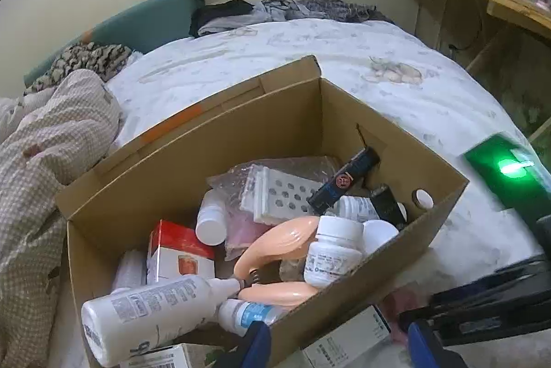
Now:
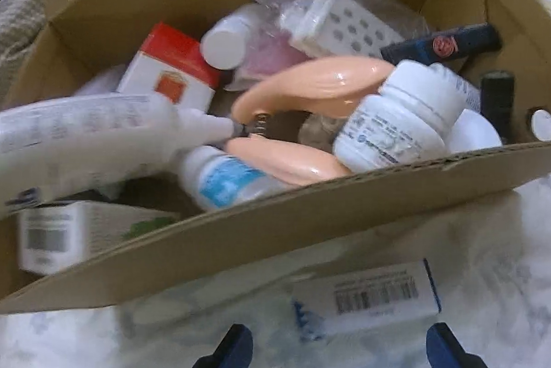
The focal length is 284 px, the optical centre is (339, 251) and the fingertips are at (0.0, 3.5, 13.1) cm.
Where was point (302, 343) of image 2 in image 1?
out of view
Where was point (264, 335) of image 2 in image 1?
out of view
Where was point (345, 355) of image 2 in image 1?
out of view
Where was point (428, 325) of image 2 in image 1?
[400, 355]
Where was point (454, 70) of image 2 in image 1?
[357, 189]
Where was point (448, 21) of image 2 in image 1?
[342, 151]
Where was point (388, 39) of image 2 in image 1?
[309, 189]
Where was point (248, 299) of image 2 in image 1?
out of view
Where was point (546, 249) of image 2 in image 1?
[469, 272]
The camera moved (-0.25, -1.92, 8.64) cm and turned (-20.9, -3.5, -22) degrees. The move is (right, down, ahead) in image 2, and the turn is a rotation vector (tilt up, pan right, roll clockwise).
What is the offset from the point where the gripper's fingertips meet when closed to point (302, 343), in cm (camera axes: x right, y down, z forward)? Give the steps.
Match in image 1: out of view, so can't triangulate
Estimated depth ≈ 13.8 cm
Right of the camera ≈ -1.9 cm
Down from the camera ≈ 4.6 cm
From the fingertips = (right, down, depth) - fingertips = (-1.9, 4.6, 13.8) - (0.0, 3.5, 13.1) = (-1.9, 1.1, 0.7) cm
Between the fingers? maybe
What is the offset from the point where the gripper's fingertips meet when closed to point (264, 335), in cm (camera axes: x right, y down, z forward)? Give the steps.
Match in image 1: out of view, so can't triangulate
Estimated depth ≈ 13.6 cm
Right of the camera ≈ -3.8 cm
Down from the camera ≈ 4.2 cm
From the fingertips = (right, down, depth) - fingertips = (-3.8, 4.2, 13.6) - (0.0, 3.5, 13.1) = (-3.8, 0.7, 0.5) cm
Between the fingers? maybe
